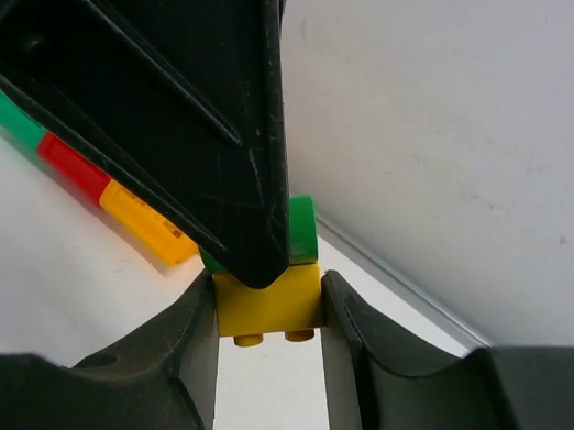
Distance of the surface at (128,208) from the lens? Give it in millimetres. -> 463 mm
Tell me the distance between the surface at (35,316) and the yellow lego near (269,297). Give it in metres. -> 0.356 m
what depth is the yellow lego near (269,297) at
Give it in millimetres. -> 129 mm
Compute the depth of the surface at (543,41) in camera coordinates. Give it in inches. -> 15.4 in
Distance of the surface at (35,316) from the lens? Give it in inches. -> 15.5 in
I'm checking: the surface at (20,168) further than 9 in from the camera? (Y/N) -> Y
